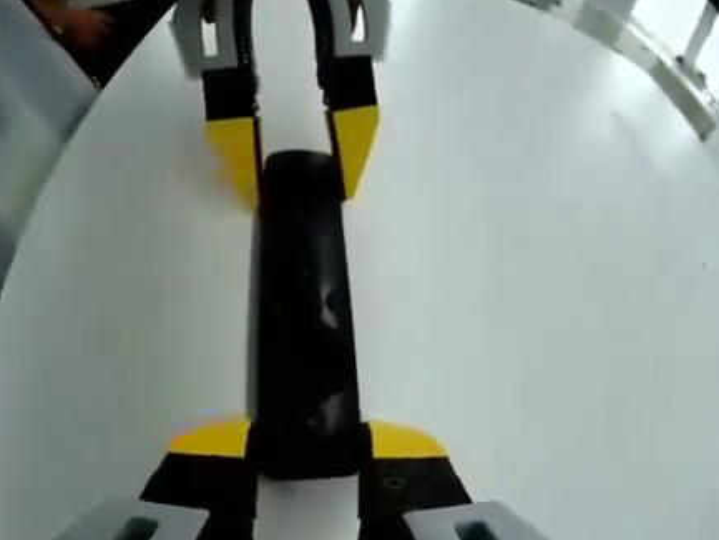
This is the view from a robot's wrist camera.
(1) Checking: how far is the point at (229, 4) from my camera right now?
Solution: 11 cm, roughly.
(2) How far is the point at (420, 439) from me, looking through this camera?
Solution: Roughly 10 cm from the viewpoint.
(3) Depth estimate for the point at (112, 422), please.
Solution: Looks like 11 cm.
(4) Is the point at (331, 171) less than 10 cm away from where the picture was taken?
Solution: no
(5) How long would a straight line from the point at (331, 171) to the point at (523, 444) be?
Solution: Roughly 17 cm.
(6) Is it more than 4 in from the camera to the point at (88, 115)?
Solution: yes
